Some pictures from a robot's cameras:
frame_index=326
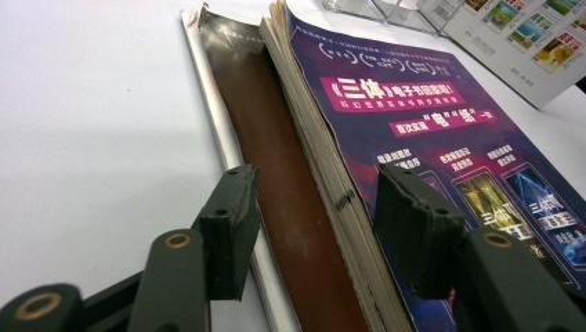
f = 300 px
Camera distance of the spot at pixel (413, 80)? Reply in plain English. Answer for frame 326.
The camera's distance to the spot at pixel (413, 80) comes out to 211 mm.
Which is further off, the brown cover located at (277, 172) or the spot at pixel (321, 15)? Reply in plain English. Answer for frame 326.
Between the brown cover located at (277, 172) and the spot at pixel (321, 15), the object deeper in the scene is the spot at pixel (321, 15).
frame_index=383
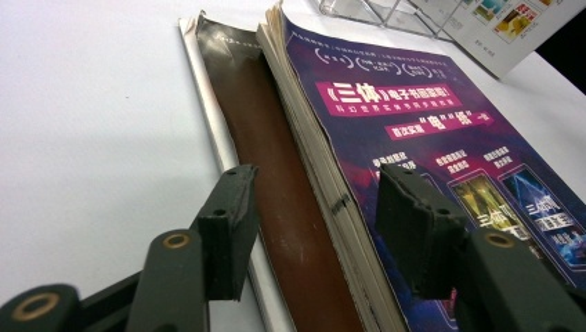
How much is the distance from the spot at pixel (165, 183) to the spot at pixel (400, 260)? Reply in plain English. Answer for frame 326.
In the real scene, the spot at pixel (165, 183) and the spot at pixel (400, 260) are separated by 87 mm, point to point.
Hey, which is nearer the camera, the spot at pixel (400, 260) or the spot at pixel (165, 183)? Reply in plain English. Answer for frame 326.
Between the spot at pixel (400, 260) and the spot at pixel (165, 183), the one more in the foreground is the spot at pixel (400, 260).
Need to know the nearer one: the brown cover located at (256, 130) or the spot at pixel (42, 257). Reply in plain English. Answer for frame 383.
Checking the brown cover located at (256, 130) against the spot at pixel (42, 257), the one with less depth is the spot at pixel (42, 257).
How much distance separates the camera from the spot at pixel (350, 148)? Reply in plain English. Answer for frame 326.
The picture puts the spot at pixel (350, 148) at a depth of 138 mm.
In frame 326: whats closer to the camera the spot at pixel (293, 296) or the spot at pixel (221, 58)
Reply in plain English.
Of the two, the spot at pixel (293, 296) and the spot at pixel (221, 58), the one nearest the camera is the spot at pixel (293, 296).
